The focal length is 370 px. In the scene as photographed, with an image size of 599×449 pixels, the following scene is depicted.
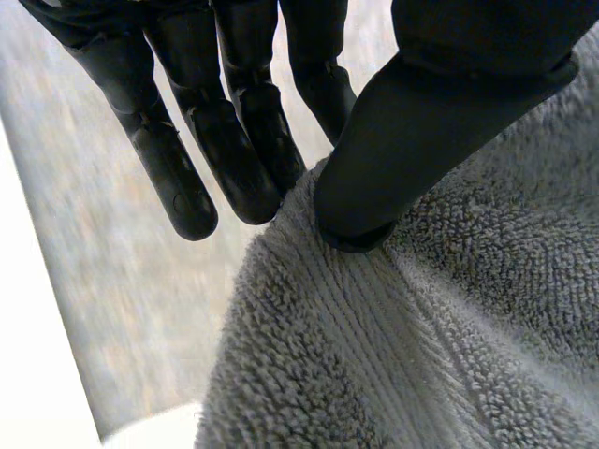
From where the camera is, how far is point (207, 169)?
2.210 feet

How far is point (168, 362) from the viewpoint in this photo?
0.673m

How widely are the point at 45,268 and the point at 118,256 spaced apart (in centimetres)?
12.0

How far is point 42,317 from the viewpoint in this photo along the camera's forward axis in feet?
2.020

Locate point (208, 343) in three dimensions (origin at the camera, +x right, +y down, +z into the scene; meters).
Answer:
(-0.172, 0.217, 0.684)

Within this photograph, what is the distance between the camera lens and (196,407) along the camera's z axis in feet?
2.201

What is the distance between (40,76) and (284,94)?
1.378ft

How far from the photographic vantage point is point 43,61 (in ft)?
2.046

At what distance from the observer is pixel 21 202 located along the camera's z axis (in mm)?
622

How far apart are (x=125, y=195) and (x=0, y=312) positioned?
0.267 m

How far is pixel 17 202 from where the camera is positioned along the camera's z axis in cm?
61.7

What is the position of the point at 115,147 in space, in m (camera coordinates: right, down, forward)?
(-0.328, -0.143, 0.649)

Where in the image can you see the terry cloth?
[421, 347]

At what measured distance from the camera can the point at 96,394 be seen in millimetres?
653

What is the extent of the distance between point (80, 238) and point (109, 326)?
16.7 cm
